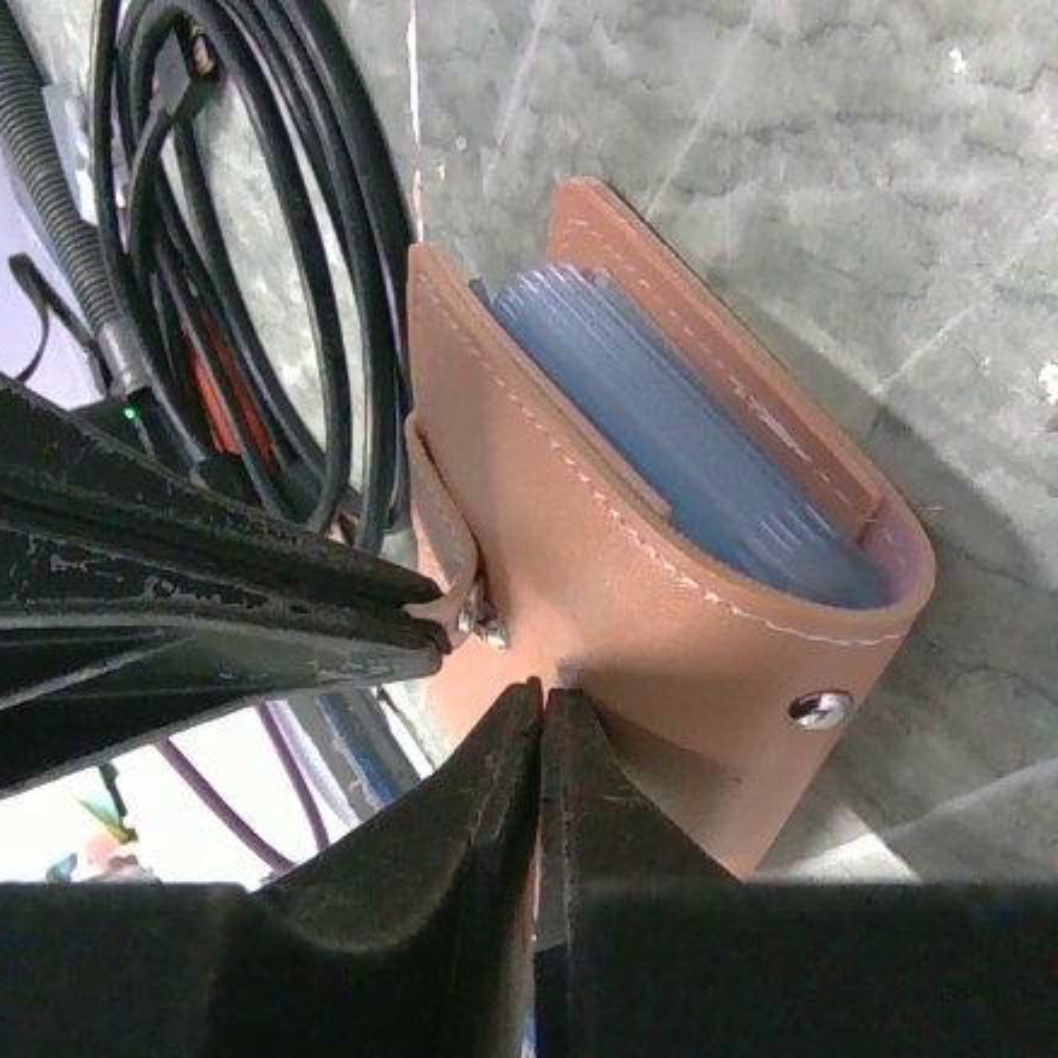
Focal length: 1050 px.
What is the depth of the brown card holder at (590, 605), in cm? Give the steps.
Actual size ≈ 7.6 cm
Edge pixels: (411, 339), (819, 764)
Size in the image = √((819 − 411)² + (764 − 339)²) = 589 px
Distance from the camera = focal length × actual size / size in the image = 1050 × 7.6 / 589 = 13.5 cm
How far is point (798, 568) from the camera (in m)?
0.11
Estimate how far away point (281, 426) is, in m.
0.29
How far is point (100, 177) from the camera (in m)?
0.28
